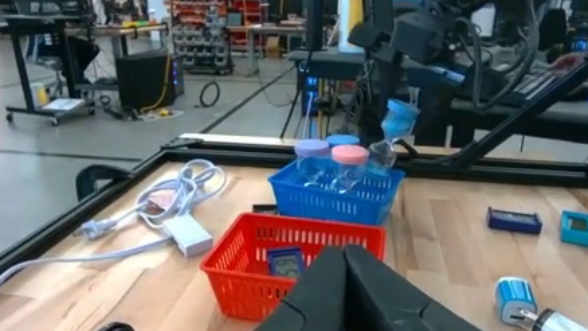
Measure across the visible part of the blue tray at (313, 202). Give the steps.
Physical size ~ 15.2 cm
Edges: (273, 188), (394, 198)
Apparent size = sqrt((394 - 273)**2 + (198 - 188)**2) = 121 px
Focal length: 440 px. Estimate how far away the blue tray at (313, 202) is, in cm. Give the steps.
Depth = focal length * physical size / apparent size = 440 * 15.2 / 121 = 55.3 cm
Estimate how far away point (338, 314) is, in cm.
6.9
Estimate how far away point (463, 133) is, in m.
1.00
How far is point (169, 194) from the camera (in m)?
0.61
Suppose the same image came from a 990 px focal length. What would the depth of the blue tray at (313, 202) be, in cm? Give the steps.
Depth = focal length * physical size / apparent size = 990 * 15.2 / 121 = 124.4 cm
